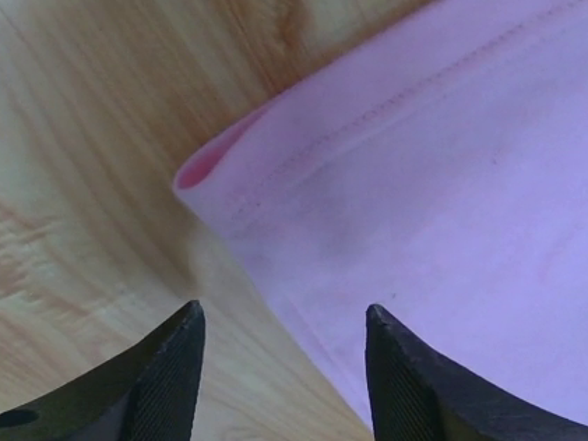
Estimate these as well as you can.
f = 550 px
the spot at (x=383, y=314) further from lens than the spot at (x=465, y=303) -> nope
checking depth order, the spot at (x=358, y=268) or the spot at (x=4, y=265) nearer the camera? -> the spot at (x=4, y=265)
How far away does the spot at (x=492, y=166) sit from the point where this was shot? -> approx. 156 millimeters
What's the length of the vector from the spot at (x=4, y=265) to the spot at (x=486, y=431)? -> approx. 118 millimeters
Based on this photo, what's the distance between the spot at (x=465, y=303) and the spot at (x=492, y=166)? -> approx. 52 millimeters
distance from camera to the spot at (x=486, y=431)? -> approx. 67 millimeters
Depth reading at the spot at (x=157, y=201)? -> approx. 135 millimeters
